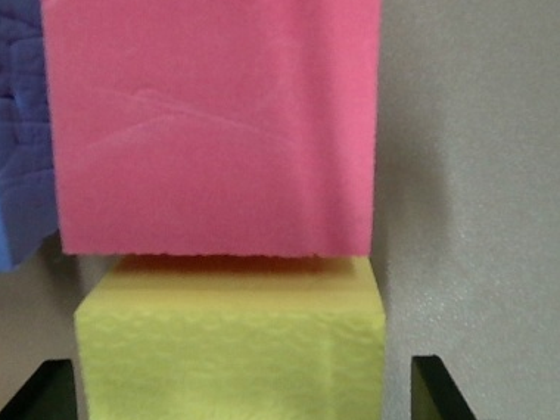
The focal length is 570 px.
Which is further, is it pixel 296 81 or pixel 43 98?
pixel 43 98

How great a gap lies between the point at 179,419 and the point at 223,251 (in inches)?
1.39

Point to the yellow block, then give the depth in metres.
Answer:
[227,389], 0.112 metres

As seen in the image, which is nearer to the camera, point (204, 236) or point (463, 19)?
point (204, 236)

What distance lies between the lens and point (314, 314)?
10.7cm

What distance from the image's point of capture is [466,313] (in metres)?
0.18

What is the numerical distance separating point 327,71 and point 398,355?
0.12m

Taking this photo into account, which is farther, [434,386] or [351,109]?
[434,386]

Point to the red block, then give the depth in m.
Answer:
(212,89), 0.098 m

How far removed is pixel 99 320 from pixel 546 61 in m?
0.13

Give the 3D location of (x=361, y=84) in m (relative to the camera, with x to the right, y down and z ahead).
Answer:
(0.014, -0.022, 0.097)

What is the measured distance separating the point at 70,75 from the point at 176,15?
2.2cm

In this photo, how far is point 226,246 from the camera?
0.347 feet

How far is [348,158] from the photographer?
3.97 inches

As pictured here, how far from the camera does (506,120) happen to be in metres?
0.16

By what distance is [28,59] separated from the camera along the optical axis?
11.8cm

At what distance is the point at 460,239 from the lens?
17.1cm

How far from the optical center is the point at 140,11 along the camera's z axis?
94 millimetres

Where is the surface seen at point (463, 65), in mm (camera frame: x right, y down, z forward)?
(51, -40, 155)
